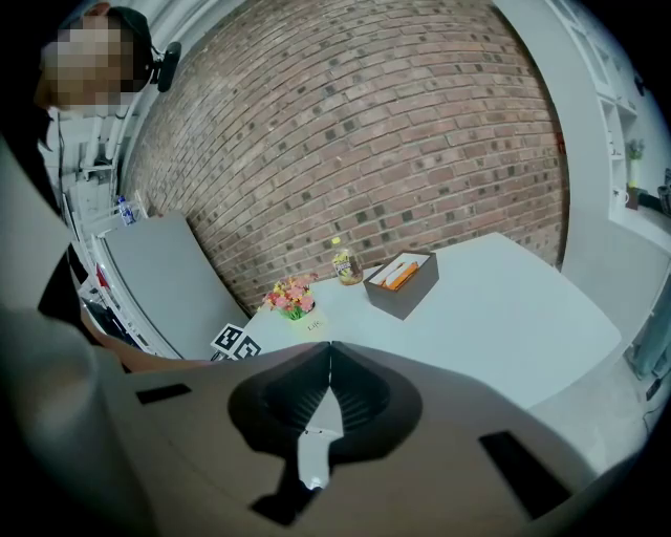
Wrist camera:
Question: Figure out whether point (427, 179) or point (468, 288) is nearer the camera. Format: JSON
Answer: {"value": "point (468, 288)"}

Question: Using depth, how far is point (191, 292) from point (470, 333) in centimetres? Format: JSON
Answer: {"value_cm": 122.1}

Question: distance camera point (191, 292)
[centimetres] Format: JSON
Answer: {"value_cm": 73.3}

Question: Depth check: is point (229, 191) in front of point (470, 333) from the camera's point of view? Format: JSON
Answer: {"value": false}

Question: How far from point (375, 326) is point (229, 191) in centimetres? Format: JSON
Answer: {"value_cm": 91.7}

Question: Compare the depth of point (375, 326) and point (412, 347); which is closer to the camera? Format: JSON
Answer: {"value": "point (412, 347)"}

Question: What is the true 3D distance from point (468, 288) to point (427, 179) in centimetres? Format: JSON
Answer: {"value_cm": 43.4}

